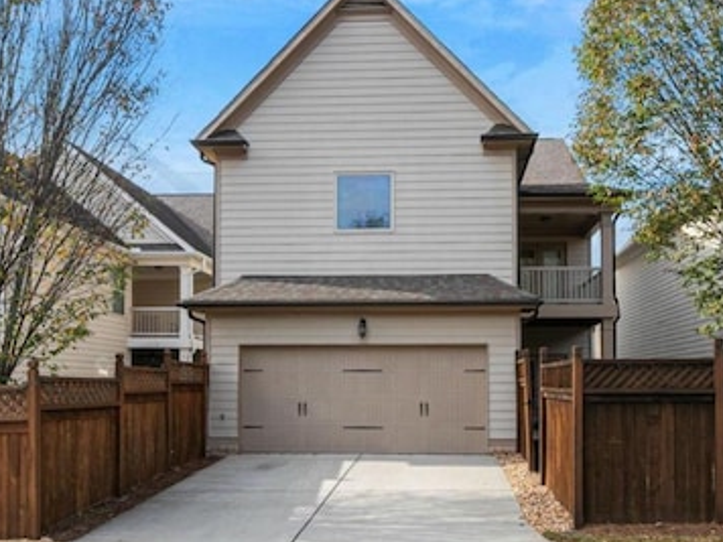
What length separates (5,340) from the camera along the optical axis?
412 inches

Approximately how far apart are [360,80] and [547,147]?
25.2 ft

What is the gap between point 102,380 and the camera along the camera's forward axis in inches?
427

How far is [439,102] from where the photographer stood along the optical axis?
16127 mm

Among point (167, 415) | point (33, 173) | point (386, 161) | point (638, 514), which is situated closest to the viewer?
point (638, 514)

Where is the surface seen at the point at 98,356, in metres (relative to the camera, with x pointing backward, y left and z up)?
(-24.05, 7.23, -2.38)

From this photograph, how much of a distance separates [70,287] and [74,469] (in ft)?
8.01

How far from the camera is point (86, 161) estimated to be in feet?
36.6

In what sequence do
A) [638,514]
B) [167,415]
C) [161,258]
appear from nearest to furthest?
[638,514] < [167,415] < [161,258]

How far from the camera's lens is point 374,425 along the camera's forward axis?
15329 millimetres

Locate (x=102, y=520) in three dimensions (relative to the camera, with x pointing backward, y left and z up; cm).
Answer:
(-988, 294, -286)

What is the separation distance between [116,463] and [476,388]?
6.60 m

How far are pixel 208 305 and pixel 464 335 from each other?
15.1 feet

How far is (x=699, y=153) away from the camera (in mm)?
11519

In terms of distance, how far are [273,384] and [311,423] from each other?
1.02 meters

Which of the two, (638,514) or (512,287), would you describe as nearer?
(638,514)

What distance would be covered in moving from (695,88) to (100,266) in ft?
27.9

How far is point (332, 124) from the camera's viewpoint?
16.4 m

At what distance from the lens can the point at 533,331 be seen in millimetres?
23178

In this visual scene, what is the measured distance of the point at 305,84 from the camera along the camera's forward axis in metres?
16.6

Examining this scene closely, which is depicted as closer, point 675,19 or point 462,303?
point 675,19

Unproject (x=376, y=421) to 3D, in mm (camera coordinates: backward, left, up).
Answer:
(-15342, -296, -2756)

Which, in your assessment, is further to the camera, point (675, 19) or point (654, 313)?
point (654, 313)
